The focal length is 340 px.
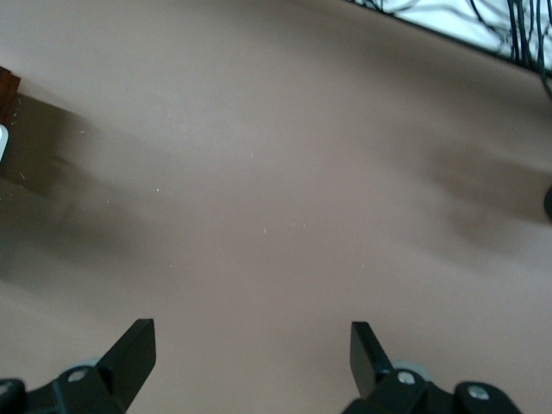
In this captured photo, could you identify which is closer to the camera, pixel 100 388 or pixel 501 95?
pixel 100 388

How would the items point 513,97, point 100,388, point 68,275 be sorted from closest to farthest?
point 100,388 < point 513,97 < point 68,275

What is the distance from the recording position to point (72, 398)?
96 millimetres

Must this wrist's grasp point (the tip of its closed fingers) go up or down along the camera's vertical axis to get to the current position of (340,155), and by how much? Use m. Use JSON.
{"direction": "up", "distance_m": 0.158}

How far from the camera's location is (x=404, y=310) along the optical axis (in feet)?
2.041

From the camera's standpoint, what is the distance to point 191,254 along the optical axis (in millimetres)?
643

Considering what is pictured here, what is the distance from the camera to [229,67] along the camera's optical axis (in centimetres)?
63.0

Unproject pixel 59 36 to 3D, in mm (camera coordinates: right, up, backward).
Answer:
(-427, 336, -647)

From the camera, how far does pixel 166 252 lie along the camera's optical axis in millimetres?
645

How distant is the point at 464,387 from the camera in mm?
100

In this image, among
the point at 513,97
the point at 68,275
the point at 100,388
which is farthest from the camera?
the point at 68,275

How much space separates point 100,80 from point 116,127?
0.097m

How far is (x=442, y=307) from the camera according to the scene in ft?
2.027

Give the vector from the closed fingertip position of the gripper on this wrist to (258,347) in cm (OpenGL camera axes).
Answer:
(-2.7, -20.7, -47.6)

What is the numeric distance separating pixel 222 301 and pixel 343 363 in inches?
10.23

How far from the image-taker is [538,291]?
0.608m

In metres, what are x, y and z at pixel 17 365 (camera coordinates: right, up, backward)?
(-0.525, -0.317, -0.668)

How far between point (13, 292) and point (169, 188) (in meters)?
0.384

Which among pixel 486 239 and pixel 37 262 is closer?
pixel 486 239

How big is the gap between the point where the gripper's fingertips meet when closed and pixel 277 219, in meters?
0.469

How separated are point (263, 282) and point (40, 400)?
1.780ft

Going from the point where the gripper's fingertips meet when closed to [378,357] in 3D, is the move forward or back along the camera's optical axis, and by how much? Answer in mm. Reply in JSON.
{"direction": "back", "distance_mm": 47}

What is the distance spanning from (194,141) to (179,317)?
343 millimetres

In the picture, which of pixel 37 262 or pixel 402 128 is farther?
pixel 37 262

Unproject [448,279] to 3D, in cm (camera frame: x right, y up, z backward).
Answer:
(31.7, -13.3, -61.6)

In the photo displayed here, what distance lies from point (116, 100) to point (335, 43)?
43.1cm

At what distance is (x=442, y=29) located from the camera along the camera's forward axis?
0.603 m
